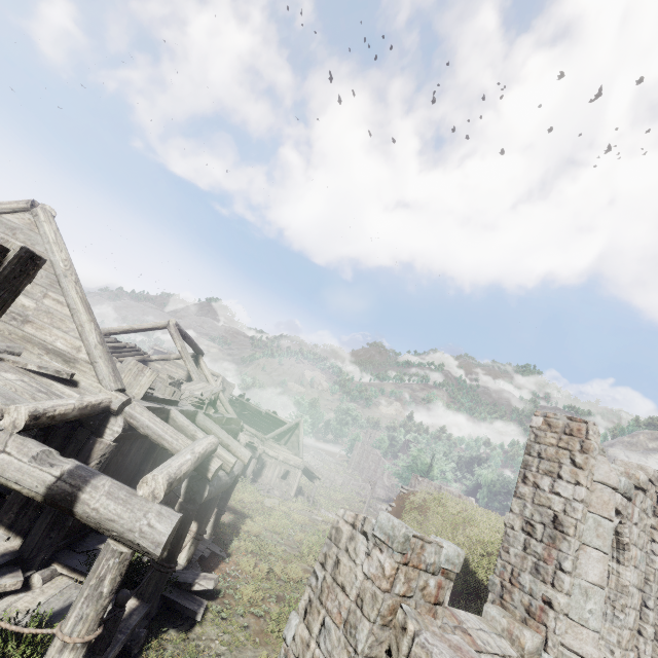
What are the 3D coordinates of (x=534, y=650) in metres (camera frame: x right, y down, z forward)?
(3.63, 5.69, 5.82)

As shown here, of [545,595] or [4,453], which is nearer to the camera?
[4,453]

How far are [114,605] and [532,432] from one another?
352 inches

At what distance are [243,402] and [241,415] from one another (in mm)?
2467

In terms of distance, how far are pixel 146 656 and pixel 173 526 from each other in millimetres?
2979

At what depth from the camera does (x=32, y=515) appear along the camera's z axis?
20.2 feet

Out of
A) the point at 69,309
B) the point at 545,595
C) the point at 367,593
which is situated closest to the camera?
the point at 367,593

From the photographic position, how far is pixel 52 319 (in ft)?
24.5

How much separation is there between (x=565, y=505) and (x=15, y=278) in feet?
31.4

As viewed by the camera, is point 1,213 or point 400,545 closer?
point 400,545

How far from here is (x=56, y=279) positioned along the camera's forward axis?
775cm

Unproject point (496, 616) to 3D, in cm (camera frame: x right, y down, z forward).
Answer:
(318, 547, 626)

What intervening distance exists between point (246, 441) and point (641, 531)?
22.2m

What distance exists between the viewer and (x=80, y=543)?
7.03m

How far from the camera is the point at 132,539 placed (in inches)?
174

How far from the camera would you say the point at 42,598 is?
17.9ft

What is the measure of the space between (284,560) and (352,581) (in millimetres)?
7926

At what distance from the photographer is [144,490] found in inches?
189

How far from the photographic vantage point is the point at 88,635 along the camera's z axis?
407 cm

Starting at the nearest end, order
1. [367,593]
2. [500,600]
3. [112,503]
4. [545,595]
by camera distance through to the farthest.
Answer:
[367,593]
[112,503]
[545,595]
[500,600]

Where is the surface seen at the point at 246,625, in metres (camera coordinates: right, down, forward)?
(-1.74, 6.25, 6.93)

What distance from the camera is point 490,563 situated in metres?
11.5

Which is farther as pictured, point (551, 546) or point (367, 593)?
point (551, 546)
